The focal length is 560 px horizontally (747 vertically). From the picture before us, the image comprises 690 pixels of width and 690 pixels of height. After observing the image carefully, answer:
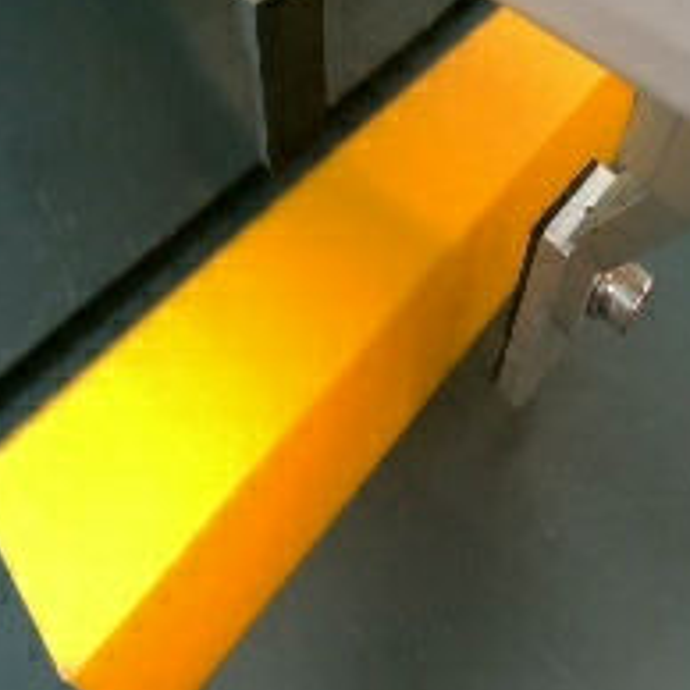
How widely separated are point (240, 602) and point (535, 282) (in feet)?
0.25

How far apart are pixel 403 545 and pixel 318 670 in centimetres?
2.7

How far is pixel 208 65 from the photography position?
0.575 ft

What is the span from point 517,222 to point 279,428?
7.8 centimetres

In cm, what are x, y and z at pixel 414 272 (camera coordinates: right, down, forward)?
(1.4, -1.1, 11.5)

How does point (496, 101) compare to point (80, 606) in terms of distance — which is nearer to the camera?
point (80, 606)

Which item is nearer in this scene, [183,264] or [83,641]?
[83,641]

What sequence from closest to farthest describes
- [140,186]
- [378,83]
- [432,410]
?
[432,410]
[140,186]
[378,83]

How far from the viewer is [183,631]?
9.8 cm

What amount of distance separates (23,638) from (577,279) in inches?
5.06

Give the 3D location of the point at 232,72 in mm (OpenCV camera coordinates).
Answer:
(-36, -65, 179)

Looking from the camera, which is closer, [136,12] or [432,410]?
[432,410]

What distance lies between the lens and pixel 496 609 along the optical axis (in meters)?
0.12

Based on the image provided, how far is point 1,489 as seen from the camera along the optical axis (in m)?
0.10

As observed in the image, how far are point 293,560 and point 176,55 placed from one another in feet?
0.39

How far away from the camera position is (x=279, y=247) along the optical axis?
12.1cm

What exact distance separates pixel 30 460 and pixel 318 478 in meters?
0.05

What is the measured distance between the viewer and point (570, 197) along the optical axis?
0.11m

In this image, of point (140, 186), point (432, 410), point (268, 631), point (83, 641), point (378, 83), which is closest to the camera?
point (83, 641)

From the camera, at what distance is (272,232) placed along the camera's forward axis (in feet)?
0.41

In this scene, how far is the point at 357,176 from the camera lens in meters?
0.13

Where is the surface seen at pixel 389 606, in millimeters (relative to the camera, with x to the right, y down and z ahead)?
(10, 42, 118)

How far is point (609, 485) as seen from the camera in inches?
5.06
